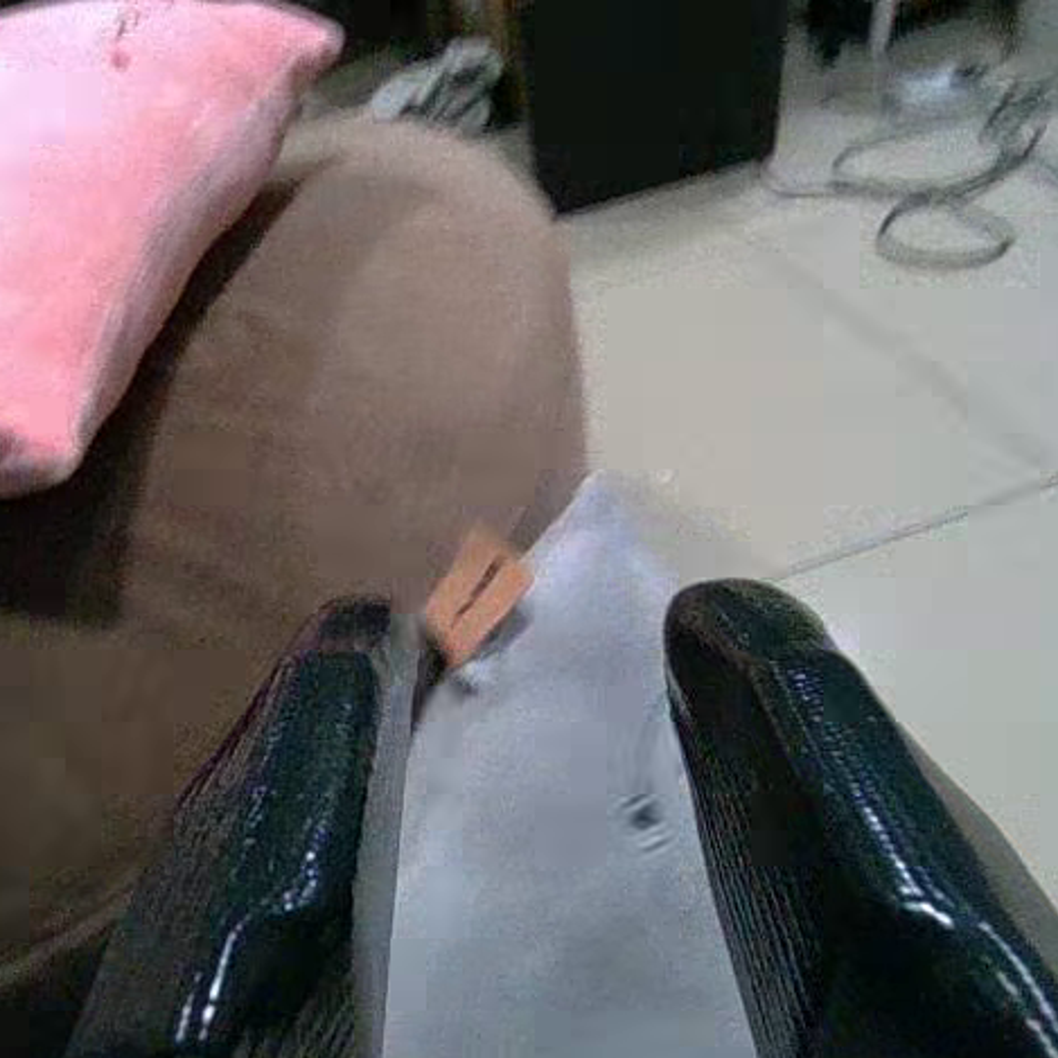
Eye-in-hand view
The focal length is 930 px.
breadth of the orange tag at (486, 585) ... 4.5 centimeters
